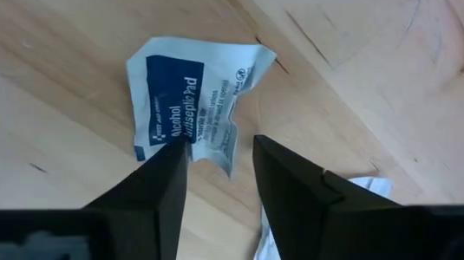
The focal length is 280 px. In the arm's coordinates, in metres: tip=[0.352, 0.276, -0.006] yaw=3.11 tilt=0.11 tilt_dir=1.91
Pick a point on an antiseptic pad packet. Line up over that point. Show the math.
Antiseptic pad packet: at (192, 108)
Spot straight below the gripper: (226, 150)
Gap right in the picture ≈ -0.013 m
Gap up in the picture ≈ 0.021 m
Picture right, in the arm's axes = (cos(yaw), sin(yaw)) = (cos(3.11), sin(3.11)) = (-1.000, 0.032)
Picture up, in the arm's axes = (-sin(yaw), cos(yaw)) = (-0.032, -1.000)
Move = gap right × picture right + gap up × picture up = -0.013 × (-1.000, 0.032) + 0.021 × (-0.032, -1.000) = (0.012, -0.021) m
New position = tip + move = (0.352, 0.276) + (0.012, -0.021) = (0.364, 0.255) m
Distance to move = √(0.012² + (-0.021)²) = 0.024 m
Already lined up (within 0.02 m)? 0.024 ≥ 0.02, so no
